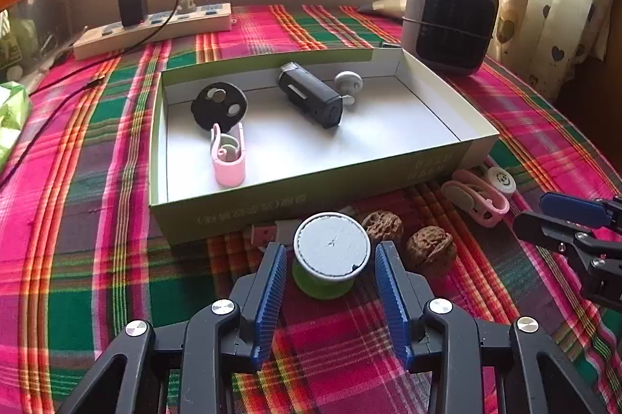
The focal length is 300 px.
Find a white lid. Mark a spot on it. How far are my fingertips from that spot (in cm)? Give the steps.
Where the fingertips would meet: at (329, 252), depth ≈ 13.1 cm
White lid: at (330, 243), depth ≈ 12.8 cm
Forward = object depth − fingertip depth = 12.8 − 13.1 = -0.3 cm
Right of the fingertips ≈ 0.1 cm
Down from the fingertips ≈ -0.5 cm
Distance = √(forward² + right² + down²) = √((-0.3)² + 0.1² + (-0.5)²) = 0.6 cm
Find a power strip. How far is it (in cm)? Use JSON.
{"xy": [213, 17], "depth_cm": 34.9}
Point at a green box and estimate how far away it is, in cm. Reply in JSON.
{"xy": [408, 130], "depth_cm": 24.4}
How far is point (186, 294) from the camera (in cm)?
12.9
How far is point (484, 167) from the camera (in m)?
0.226
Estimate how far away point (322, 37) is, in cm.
38.1
